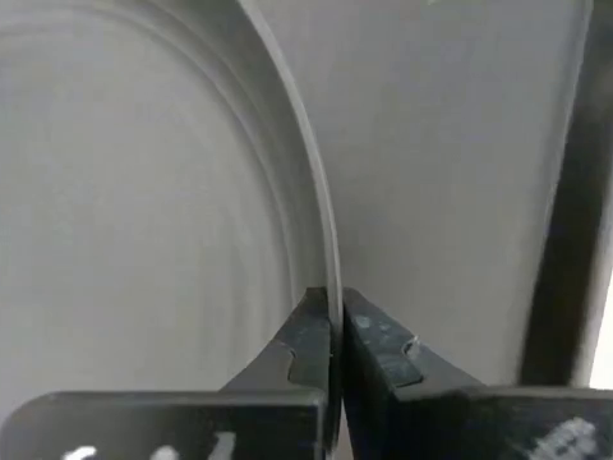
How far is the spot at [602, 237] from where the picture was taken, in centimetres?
19.2cm
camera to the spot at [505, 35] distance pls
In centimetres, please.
19.6cm
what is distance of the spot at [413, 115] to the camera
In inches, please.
7.6in
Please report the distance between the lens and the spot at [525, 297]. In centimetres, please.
19.1cm
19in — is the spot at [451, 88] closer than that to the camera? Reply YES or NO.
YES
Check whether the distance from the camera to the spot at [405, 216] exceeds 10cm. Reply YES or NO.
YES
